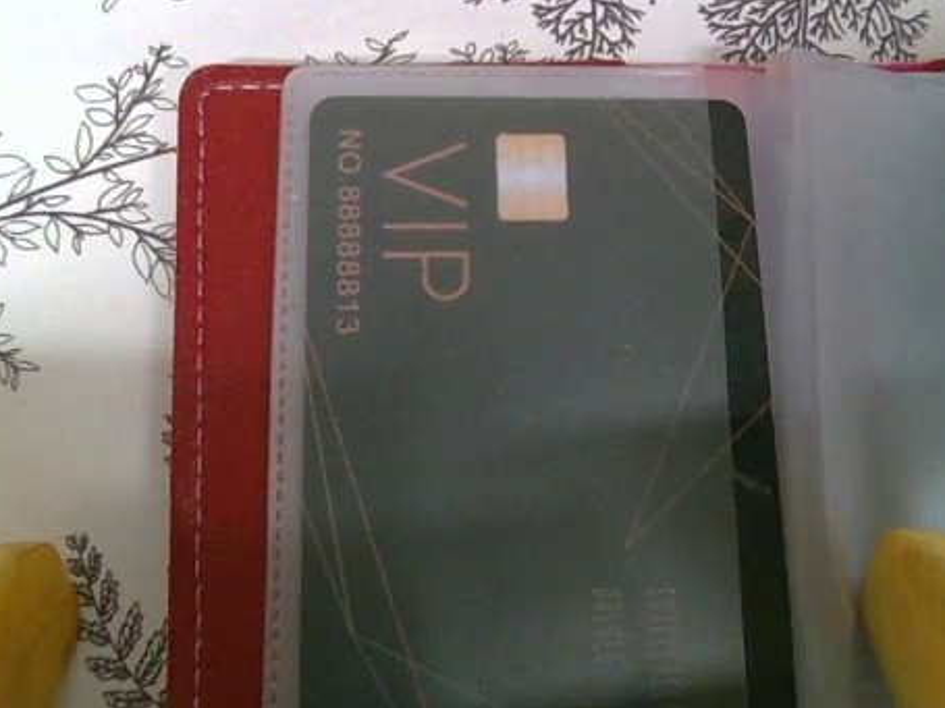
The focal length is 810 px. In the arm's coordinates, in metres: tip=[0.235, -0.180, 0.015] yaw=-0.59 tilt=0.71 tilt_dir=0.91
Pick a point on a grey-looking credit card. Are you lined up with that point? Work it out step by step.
Grey-looking credit card: at (547, 588)
Where the gripper would land, going straight down: (465, 575)
Gap right in the picture ≈ 0.009 m
Gap up in the picture ≈ 0.000 m
Picture right, in the arm's axes = (cos(yaw), sin(yaw)) = (cos(-0.59), sin(-0.59)) = (0.831, -0.556)
Picture up, in the arm's axes = (-sin(yaw), cos(yaw)) = (0.556, 0.831)
Move = gap right × picture right + gap up × picture up = 0.009 × (0.831, -0.556) + 0.000 × (0.556, 0.831) = (0.007, -0.005) m
New position = tip + move = (0.235, -0.180) + (0.007, -0.005) = (0.242, -0.185) m
Distance to move = √(0.007² + (-0.005)²) = 0.009 m
Lined up (within 0.02 m)? 0.009 < 0.02, so yes
